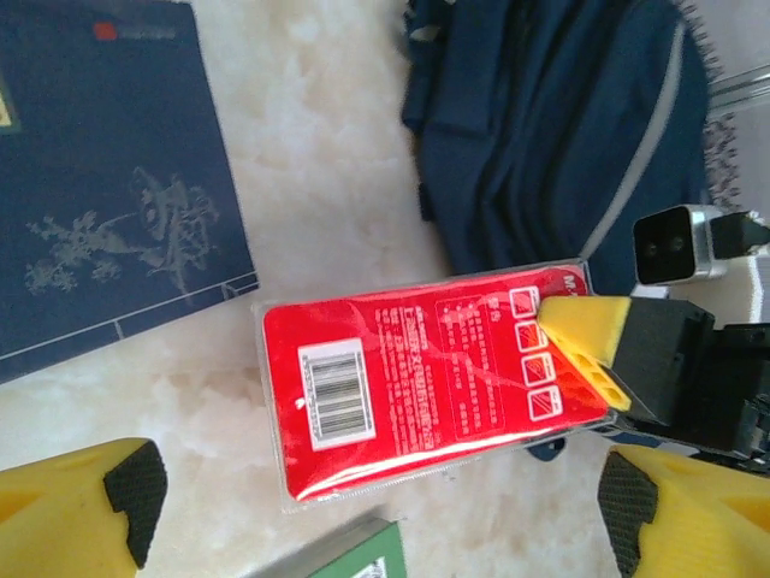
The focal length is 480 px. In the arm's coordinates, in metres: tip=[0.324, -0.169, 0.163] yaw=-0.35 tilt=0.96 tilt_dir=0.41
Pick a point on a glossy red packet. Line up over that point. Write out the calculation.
Glossy red packet: at (421, 391)
Going straight down, the gripper lands at: (125, 409)
Error right in the image ≈ 0.092 m
Error up in the image ≈ 0.008 m
Image right, in the arm's axes = (cos(yaw), sin(yaw)) = (cos(-0.35), sin(-0.35)) = (0.939, -0.343)
Image up, in the arm's axes = (-sin(yaw), cos(yaw)) = (0.343, 0.939)
Move = error right × image right + error up × image up = 0.092 × (0.939, -0.343) + 0.008 × (0.343, 0.939) = (0.089, -0.024) m
Goal = tip + move = (0.324, -0.169) + (0.089, -0.024) = (0.413, -0.193) m
Length of the move = √(0.089² + (-0.024)²) = 0.092 m
Lined up before the move (within 0.02 m)? 0.092 ≥ 0.02, so no
